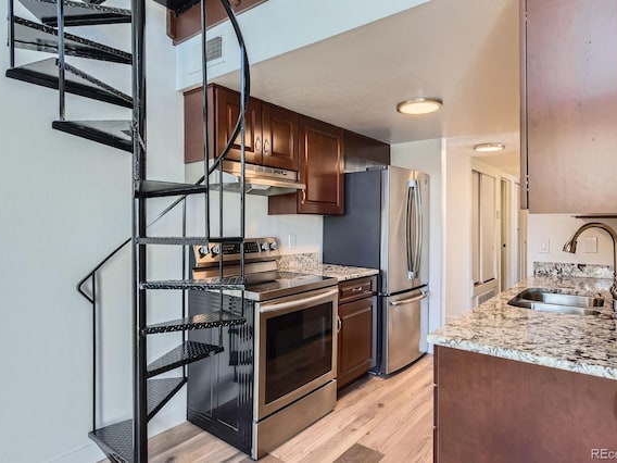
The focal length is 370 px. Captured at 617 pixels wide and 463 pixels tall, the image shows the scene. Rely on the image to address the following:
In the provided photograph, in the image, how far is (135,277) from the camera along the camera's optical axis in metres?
1.66

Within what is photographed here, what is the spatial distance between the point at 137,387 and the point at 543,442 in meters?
1.55

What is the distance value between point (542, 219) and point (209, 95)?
254 cm

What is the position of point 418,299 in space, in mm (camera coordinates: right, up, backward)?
(1062, -653, -3576)

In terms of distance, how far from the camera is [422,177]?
11.9 ft

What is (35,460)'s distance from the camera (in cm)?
193

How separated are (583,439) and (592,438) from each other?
2 centimetres

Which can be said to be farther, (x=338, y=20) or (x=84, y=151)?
(x=84, y=151)

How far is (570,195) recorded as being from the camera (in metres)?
1.21

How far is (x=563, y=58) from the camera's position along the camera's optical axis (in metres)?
1.22

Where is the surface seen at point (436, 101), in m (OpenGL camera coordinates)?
(0.92, 0.93, -2.66)

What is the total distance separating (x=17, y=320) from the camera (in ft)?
6.15

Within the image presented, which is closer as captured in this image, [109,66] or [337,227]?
[109,66]

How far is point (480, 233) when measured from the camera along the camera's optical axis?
200 inches

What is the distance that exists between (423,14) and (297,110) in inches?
59.5

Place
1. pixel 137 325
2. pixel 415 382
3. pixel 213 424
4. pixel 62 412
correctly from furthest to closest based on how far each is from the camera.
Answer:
pixel 415 382
pixel 213 424
pixel 62 412
pixel 137 325

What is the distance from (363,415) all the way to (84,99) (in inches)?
105

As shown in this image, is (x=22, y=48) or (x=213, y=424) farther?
(x=213, y=424)

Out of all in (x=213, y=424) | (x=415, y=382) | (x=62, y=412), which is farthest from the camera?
(x=415, y=382)

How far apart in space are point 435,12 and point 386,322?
2.40 meters

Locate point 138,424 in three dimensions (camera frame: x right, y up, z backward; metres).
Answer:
(-0.73, -0.83, -1.63)

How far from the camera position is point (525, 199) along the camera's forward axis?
1.31 metres

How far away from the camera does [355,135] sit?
12.2ft
